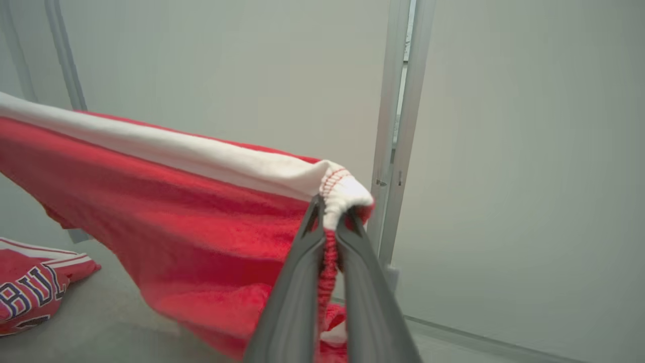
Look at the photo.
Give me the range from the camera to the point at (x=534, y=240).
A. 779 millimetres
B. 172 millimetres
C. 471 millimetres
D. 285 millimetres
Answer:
C
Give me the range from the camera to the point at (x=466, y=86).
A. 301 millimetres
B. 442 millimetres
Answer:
B
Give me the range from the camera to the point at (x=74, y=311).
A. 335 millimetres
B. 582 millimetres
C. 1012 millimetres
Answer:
A
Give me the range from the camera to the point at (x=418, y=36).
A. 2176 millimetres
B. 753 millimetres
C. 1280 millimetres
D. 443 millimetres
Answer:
D
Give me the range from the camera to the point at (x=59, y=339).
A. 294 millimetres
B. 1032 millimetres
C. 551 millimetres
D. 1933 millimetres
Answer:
A
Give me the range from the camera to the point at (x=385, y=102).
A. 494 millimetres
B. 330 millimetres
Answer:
A
